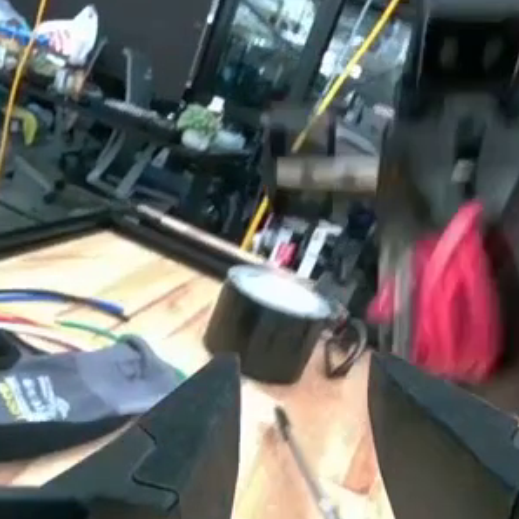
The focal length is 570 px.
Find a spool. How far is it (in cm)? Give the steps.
Location: (272, 316)
Edges: (218, 297), (313, 349)
Size in the image = sqrt((313 - 218)^2 + (349 - 297)^2) = 108 px
True size ≈ 10.2 cm
Distance from the camera = focal length * true size / size in the image = 570 * 10.2 / 108 = 53.8 cm
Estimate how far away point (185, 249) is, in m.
0.771
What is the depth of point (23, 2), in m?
3.375
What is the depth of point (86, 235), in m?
0.725
